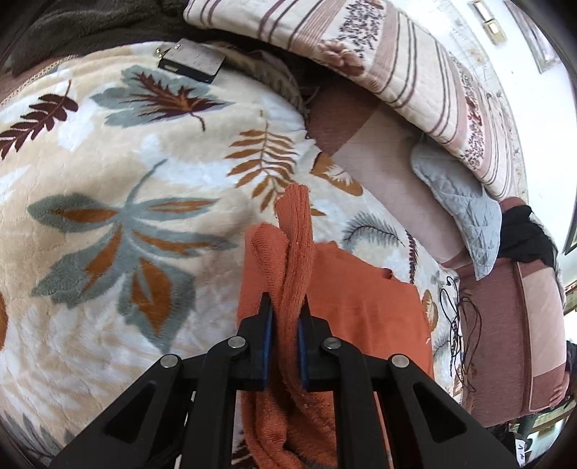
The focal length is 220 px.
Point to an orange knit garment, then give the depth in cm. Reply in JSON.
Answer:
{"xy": [361, 310], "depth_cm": 25.5}

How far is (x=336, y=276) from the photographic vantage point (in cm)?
25.5

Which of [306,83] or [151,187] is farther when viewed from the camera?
[306,83]

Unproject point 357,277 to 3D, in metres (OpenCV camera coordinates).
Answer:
(0.098, 0.046, 0.281)

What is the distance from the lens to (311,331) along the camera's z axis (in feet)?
0.287

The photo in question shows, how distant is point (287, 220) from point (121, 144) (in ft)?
0.546

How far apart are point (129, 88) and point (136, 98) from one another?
2.1 centimetres

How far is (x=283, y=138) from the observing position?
0.303 m

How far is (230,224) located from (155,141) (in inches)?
4.38

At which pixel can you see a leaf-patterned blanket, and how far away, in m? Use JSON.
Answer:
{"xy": [108, 180], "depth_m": 0.132}

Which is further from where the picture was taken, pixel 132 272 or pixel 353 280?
pixel 353 280

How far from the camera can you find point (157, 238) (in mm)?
150

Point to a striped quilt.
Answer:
(379,54)

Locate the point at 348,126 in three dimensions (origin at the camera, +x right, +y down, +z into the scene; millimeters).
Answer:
(128, -230, 386)

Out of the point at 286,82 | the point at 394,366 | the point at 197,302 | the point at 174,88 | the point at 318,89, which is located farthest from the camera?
the point at 318,89

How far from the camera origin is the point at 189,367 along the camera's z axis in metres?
0.066

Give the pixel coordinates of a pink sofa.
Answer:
(505, 325)

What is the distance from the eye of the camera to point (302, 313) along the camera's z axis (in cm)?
10.3

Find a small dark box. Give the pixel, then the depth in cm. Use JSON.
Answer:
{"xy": [191, 61], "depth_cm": 21.0}

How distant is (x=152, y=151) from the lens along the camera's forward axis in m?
0.165

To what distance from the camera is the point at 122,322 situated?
0.111 meters
